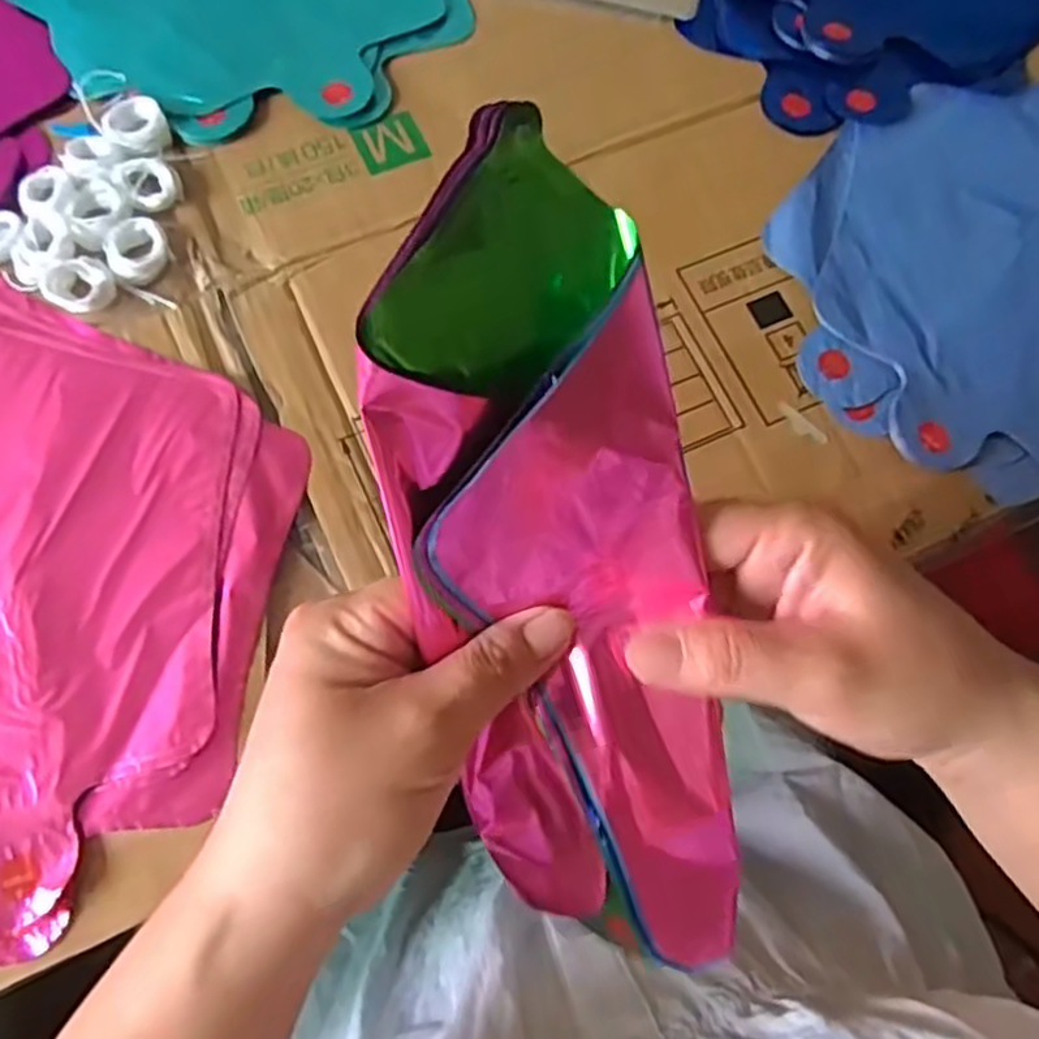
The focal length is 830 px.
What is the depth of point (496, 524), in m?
0.220
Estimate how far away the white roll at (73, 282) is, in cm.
37.6
